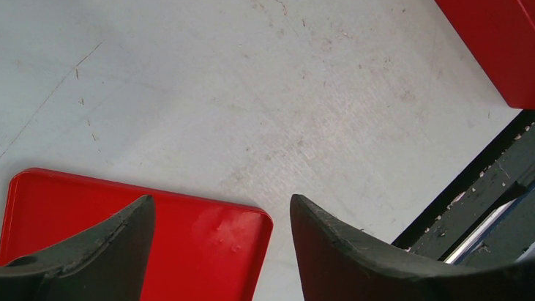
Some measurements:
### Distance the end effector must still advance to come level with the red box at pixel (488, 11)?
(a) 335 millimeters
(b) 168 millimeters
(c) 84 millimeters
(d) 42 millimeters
(b) 168 millimeters

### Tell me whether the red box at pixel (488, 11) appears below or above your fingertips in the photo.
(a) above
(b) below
(a) above

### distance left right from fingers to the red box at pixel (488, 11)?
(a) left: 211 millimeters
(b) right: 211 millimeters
(b) right: 211 millimeters

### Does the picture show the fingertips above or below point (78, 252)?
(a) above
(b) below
(a) above

